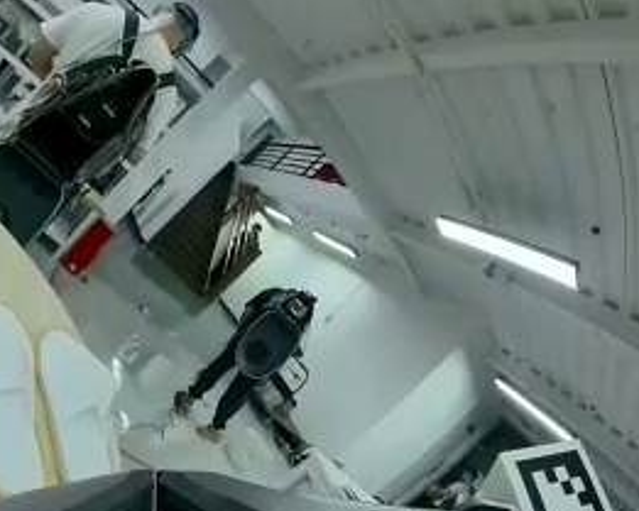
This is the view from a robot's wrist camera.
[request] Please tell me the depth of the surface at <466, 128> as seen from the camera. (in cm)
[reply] 291 centimeters
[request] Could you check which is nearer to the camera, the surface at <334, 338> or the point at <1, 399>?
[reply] The point at <1, 399>
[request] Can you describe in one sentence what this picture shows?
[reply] A tilted wide-angle view shows a white-walled indoor workspace with long ceiling lights, where two people wearing dark packs on their backs are facing away or to the side.
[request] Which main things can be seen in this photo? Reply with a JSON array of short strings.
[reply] ["two people", "backpacks", "ceiling lights", "black-and-white square marker", "red object", "white walls", "staircase-like structure"]
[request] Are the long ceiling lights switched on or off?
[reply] The long ceiling lights are switched on.
